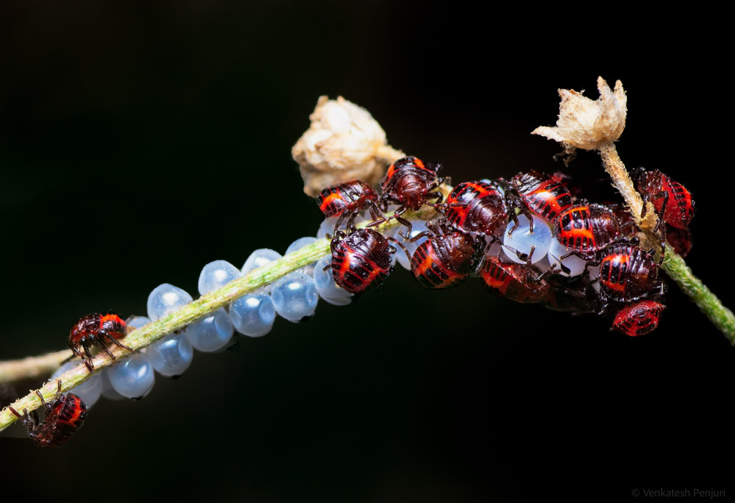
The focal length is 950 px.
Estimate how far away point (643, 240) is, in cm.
2.0
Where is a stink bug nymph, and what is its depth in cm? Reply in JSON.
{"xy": [54, 419], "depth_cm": 2.0}
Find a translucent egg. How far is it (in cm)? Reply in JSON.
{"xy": [295, 297], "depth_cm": 2.1}
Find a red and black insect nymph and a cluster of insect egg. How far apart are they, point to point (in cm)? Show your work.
Red and black insect nymph: at (410, 186), depth ≈ 2.1 cm
Cluster of insect egg: at (318, 281), depth ≈ 2.1 cm
Gap across the image ≈ 0.3 cm
Depth gap = 2.1 − 2.1 = 0.0 cm
Distance = √(gap across the image² + depth gap²) = √(0.3² + 0.0²) = 0.3 cm
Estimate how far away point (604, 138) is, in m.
0.019
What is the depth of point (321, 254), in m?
0.020
